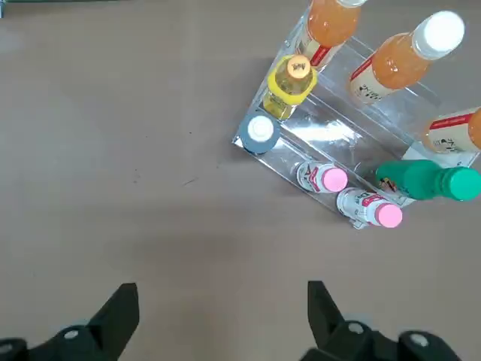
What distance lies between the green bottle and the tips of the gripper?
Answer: 15.7 inches
